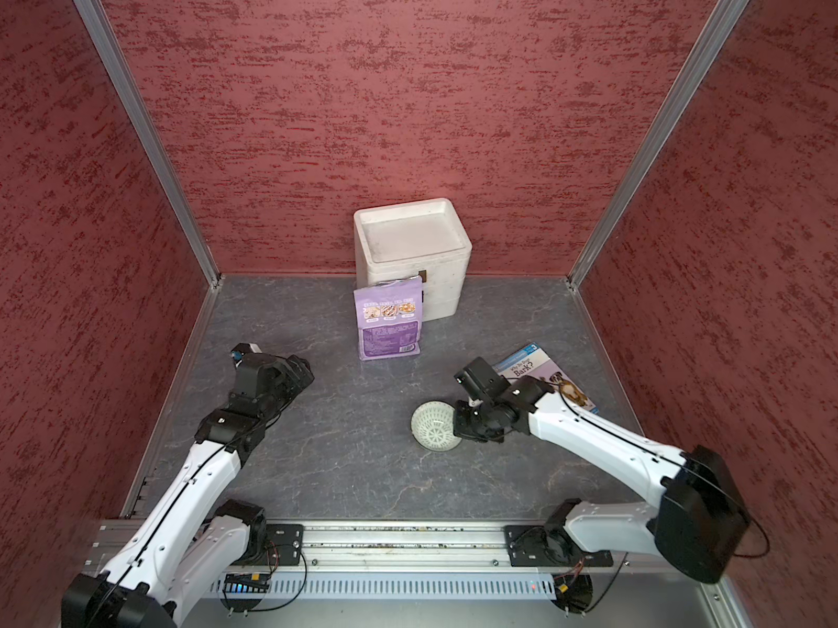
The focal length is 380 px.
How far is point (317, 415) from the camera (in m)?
0.933
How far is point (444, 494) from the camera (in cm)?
81.9
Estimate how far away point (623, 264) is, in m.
1.041
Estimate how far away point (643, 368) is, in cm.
95.9
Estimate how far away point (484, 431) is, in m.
0.701
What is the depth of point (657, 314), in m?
0.918
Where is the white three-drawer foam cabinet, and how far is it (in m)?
(431, 241), 0.989 m
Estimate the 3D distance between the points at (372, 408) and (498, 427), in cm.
35.4
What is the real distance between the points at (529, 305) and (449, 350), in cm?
31.3
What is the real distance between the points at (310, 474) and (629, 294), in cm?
93.4
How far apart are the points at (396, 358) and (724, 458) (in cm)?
70.8
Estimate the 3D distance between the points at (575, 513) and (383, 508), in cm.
36.7
